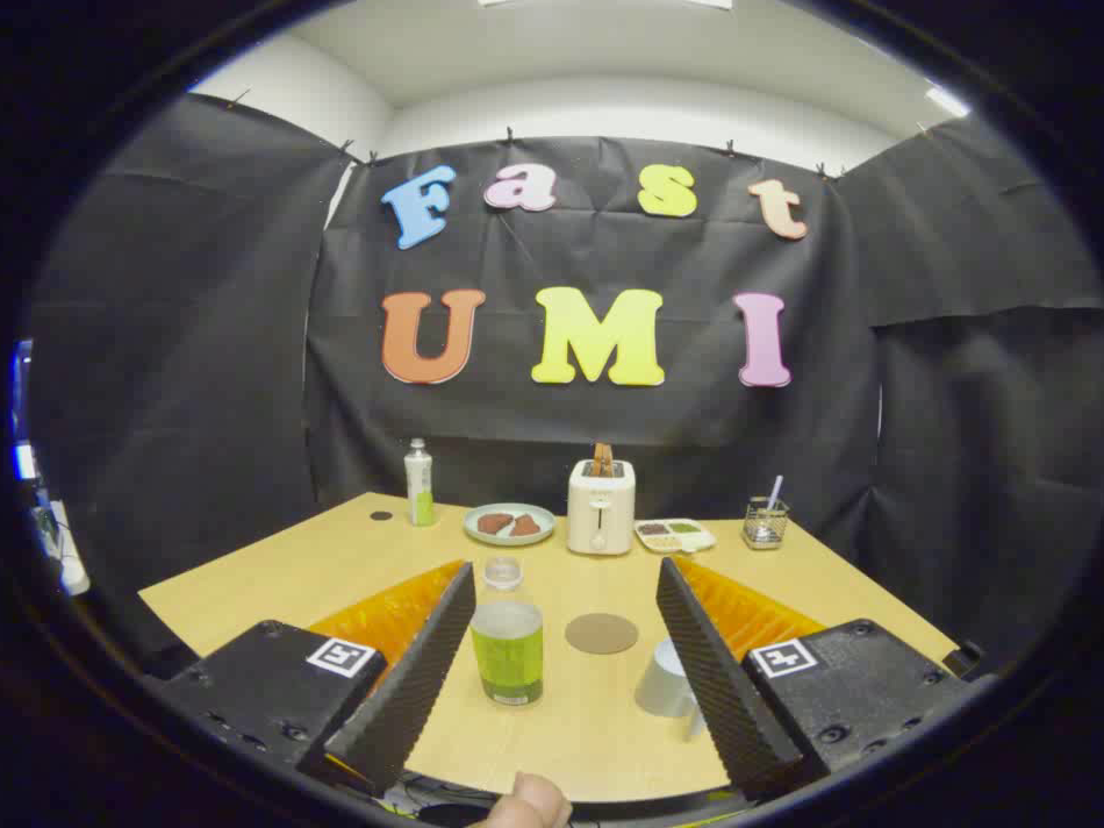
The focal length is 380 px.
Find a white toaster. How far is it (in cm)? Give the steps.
Position in the image: (601, 506)
Edges: (568, 506), (633, 508)
Apparent span = sqrt((633 - 568)**2 + (508 - 506)**2) = 65 px
Real span ~ 11.8 cm
Depth = focal length * real span / apparent span = 380 * 11.8 / 65 = 69.0 cm
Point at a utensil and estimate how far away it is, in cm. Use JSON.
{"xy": [765, 521], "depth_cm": 65.4}
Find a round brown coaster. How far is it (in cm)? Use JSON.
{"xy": [602, 633], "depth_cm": 40.9}
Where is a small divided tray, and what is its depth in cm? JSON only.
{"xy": [675, 534], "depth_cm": 71.9}
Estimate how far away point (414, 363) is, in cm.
96.1
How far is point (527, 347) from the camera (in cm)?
96.0
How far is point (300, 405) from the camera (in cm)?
90.4
